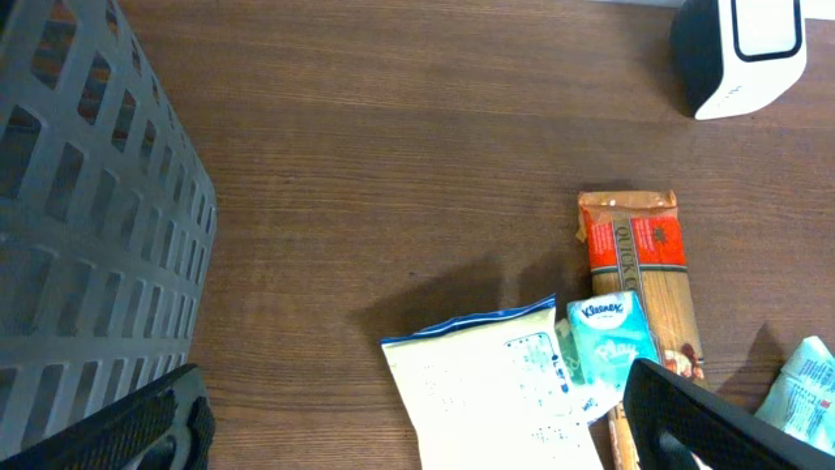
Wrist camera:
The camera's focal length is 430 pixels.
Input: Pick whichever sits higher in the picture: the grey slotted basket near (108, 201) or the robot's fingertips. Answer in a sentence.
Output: In the picture, the grey slotted basket near (108, 201) appears higher than the robot's fingertips.
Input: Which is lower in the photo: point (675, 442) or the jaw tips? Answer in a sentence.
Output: In the photo, point (675, 442) appears lower than the jaw tips.
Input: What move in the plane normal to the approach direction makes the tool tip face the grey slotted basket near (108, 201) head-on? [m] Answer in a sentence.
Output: The offset is 0.138 metres left and 0.004 metres up.
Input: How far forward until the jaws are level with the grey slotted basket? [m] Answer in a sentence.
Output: I'd say 0.104 metres.
